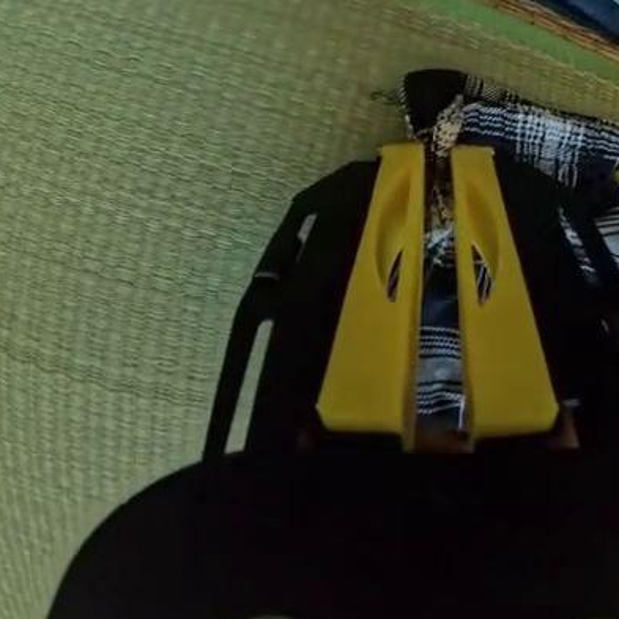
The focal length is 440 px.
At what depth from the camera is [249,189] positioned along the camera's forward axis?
0.203m

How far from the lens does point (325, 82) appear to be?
0.642 feet

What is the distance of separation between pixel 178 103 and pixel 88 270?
0.088 metres

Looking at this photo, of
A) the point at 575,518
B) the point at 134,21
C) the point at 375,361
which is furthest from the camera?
the point at 134,21

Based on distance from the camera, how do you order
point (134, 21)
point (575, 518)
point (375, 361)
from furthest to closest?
1. point (134, 21)
2. point (375, 361)
3. point (575, 518)

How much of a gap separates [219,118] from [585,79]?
0.213 metres

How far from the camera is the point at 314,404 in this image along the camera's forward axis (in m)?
0.074

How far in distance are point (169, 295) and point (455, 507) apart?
0.581 feet

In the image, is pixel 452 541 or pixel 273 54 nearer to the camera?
pixel 452 541

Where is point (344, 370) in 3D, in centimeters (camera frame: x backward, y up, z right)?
(-7.6, -1.0, 0.5)

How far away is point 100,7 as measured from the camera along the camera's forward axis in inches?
7.06

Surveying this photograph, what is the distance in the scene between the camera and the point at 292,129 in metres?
0.199

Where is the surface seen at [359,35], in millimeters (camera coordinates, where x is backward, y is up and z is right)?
(-192, 134, 20)

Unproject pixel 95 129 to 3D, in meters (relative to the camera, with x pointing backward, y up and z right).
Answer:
(-0.192, 0.075, -0.105)

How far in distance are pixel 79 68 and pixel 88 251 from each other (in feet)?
0.281

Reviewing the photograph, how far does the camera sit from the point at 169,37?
18.6cm

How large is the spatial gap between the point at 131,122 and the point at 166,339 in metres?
0.100

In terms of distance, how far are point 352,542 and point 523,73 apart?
0.243 meters

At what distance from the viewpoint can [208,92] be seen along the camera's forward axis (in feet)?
0.632

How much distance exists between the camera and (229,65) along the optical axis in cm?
19.1

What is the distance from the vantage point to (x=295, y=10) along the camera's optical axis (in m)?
0.188

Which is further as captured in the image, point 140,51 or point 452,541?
point 140,51

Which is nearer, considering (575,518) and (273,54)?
(575,518)
